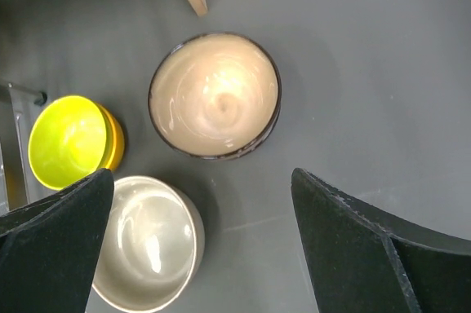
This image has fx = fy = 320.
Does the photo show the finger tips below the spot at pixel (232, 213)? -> No.
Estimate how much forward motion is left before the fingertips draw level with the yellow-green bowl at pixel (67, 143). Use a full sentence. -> Along the tool axis, the yellow-green bowl at pixel (67, 143) sits beyond the tool tip by 17.8 centimeters.
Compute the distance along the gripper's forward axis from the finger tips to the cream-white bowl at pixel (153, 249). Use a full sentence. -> Moving straight along its axis, the tool tip reaches the level of the cream-white bowl at pixel (153, 249) after 6.4 centimeters.
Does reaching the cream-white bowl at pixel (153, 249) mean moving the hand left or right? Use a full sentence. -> The cream-white bowl at pixel (153, 249) is positioned to the gripper's left.
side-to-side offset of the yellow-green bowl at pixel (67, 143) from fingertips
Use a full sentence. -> The lateral move that lines the hand up with the yellow-green bowl at pixel (67, 143) is 18.3 centimeters to the left.
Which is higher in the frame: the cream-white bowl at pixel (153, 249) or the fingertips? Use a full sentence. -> The fingertips are higher in the frame.
